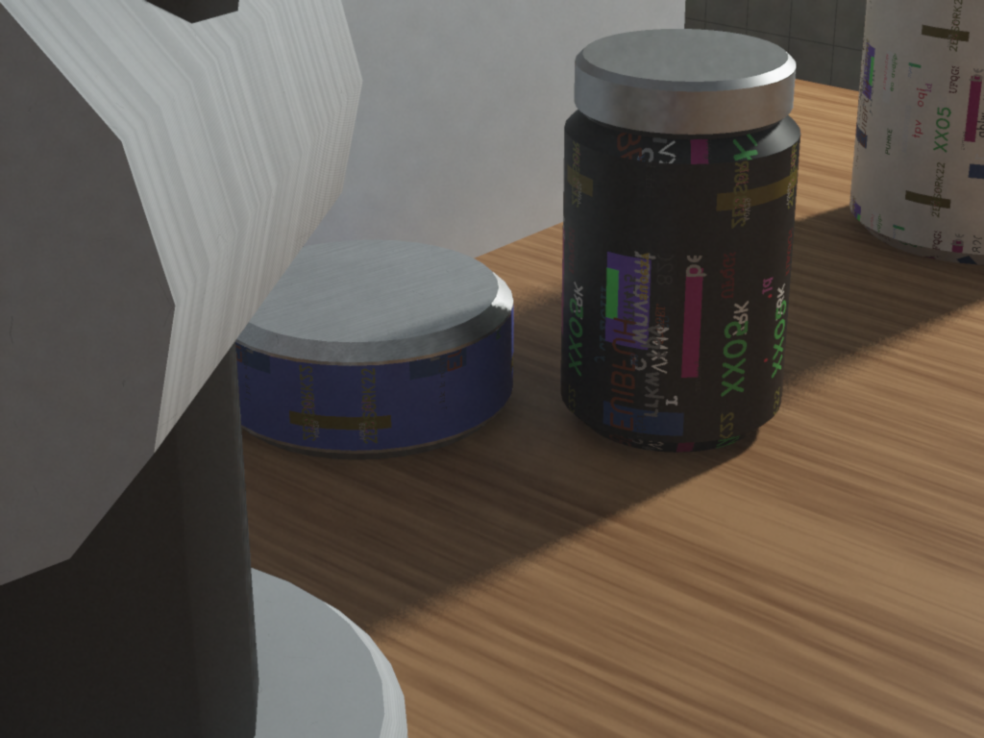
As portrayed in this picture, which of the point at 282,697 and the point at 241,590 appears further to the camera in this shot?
the point at 282,697

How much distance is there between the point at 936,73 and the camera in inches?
23.24

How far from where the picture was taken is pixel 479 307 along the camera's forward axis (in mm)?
491

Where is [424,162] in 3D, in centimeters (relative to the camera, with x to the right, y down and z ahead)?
(-2.2, -6.8, 58.9)

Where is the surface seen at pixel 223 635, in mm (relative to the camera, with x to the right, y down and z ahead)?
(-45, 44, 297)

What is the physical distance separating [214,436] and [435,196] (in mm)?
323

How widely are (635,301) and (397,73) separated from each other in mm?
144

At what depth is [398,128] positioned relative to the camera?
1.887 ft

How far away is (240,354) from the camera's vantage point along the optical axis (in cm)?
48.3

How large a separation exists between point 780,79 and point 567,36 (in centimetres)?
18.7

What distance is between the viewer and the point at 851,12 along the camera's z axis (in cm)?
120.6

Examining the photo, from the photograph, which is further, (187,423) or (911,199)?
(911,199)

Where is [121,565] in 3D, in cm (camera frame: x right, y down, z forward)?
(-5.7, 3.0, 27.3)

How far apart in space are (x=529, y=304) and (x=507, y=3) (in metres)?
0.103

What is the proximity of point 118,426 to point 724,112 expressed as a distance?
25.0 centimetres

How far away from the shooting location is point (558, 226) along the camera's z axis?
0.652m

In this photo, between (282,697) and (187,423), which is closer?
(187,423)

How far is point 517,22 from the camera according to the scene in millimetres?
606

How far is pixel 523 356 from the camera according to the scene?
1.793 ft

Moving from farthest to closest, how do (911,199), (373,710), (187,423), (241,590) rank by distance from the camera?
1. (911,199)
2. (373,710)
3. (241,590)
4. (187,423)

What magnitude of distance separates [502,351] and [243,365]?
2.81 inches

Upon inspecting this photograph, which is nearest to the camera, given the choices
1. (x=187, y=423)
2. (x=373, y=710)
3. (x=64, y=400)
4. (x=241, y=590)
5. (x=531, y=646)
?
(x=64, y=400)

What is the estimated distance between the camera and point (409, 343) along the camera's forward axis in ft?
1.550
